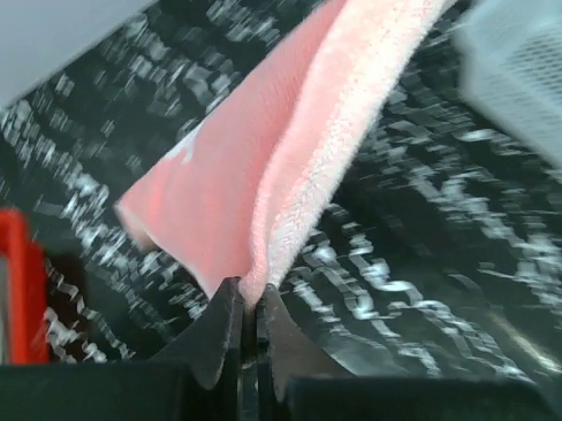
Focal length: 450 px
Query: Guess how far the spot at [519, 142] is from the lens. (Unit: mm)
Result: 563 millimeters
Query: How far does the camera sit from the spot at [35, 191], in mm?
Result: 549 millimeters
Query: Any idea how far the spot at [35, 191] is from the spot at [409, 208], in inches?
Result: 18 inches
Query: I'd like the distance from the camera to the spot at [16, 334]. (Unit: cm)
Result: 40 centimeters
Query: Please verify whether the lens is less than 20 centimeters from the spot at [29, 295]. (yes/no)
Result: no
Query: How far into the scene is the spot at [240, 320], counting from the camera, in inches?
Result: 4 inches
